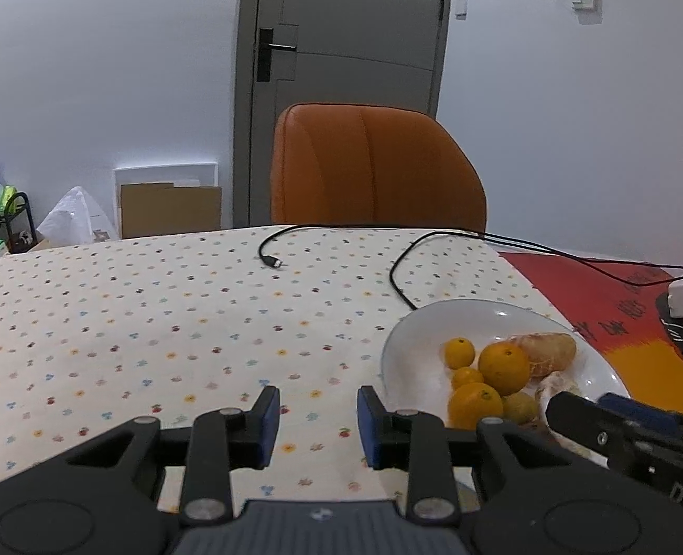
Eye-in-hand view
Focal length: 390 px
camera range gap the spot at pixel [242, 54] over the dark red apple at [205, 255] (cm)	Dark red apple not visible
